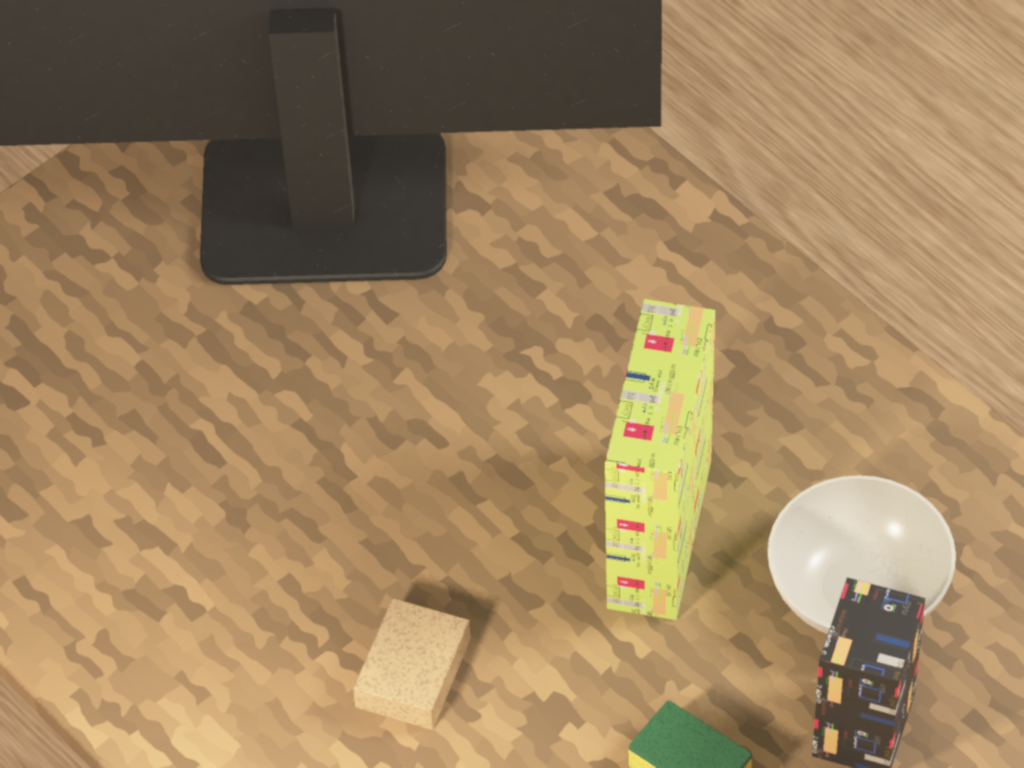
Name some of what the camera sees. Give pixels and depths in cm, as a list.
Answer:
- bowl [858, 545]: 326.3 cm

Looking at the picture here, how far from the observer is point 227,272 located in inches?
135.42

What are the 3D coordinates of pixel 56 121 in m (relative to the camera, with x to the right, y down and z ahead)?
(-0.397, -0.229, 3.377)

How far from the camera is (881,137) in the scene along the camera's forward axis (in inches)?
169.45

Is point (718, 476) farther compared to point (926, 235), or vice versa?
point (926, 235)

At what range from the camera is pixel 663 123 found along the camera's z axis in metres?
4.324

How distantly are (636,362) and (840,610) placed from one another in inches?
10.20

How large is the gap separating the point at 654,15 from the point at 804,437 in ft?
1.265

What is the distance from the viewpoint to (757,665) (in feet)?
10.516

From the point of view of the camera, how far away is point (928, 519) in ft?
10.604

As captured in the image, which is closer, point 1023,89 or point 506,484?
point 506,484

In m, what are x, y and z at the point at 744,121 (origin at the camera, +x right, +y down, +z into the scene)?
(0.259, -0.293, 4.322)

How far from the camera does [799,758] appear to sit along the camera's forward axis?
10.348 ft

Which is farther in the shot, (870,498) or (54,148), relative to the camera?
(54,148)

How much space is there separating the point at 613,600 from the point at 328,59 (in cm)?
51.6

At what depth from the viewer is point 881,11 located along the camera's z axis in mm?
4408

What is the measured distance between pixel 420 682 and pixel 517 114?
0.530 meters

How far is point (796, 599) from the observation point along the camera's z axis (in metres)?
3.218
